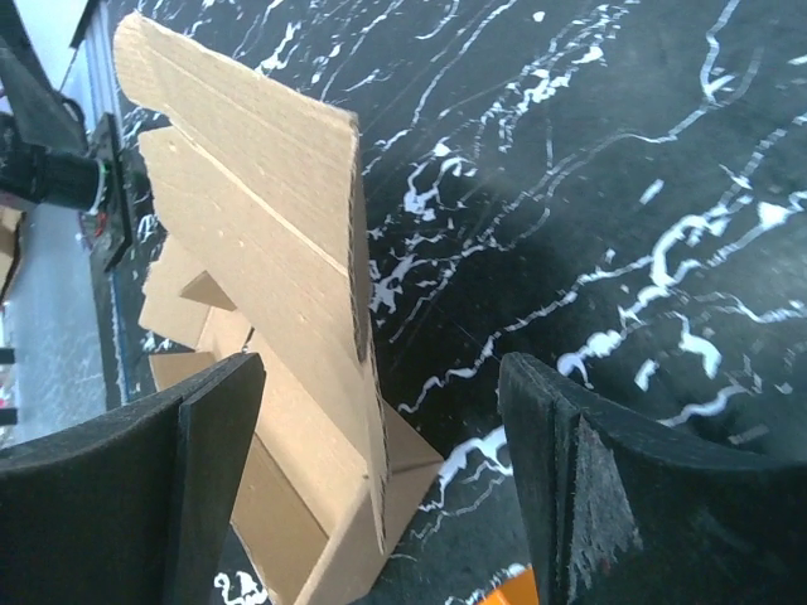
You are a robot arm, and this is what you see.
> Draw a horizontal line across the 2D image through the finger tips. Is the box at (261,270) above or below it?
above
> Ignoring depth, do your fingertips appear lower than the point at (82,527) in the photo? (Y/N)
N
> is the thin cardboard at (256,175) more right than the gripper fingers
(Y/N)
N
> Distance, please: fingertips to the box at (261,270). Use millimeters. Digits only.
88
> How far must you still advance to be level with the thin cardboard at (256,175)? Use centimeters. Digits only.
6.5
